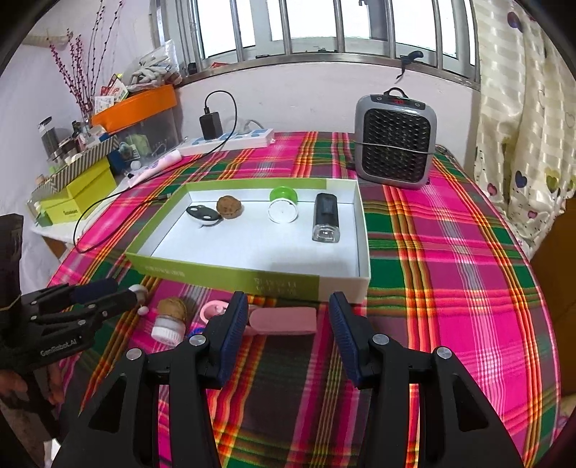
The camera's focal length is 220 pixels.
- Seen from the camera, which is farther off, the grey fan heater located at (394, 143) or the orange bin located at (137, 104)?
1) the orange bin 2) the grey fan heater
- 1
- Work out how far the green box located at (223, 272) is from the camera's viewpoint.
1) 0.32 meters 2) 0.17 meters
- 2
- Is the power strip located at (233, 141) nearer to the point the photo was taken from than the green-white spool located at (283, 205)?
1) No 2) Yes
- 1
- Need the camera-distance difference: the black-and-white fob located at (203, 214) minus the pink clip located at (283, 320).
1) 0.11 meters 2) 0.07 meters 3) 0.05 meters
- 1
